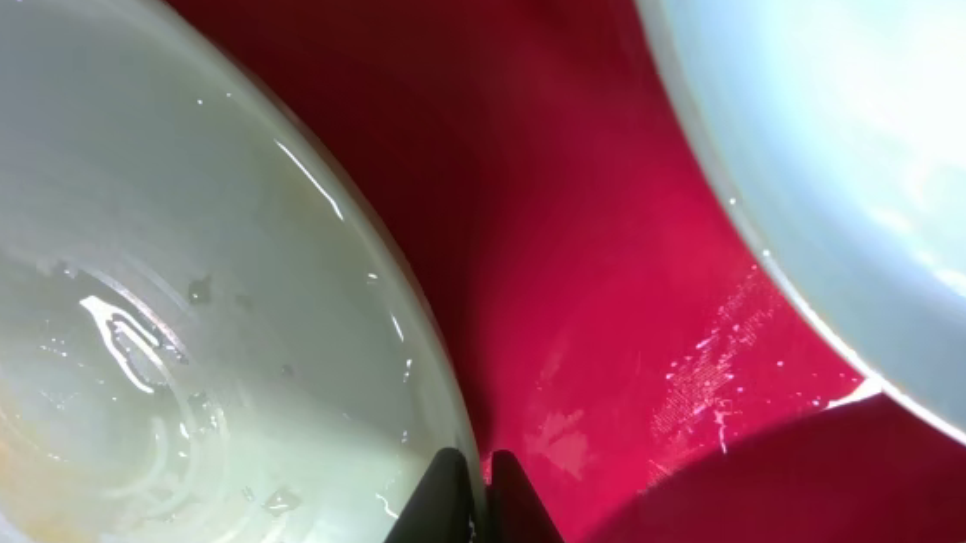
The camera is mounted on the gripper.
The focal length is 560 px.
fingertips → the white plate at (196,410) - 6 cm
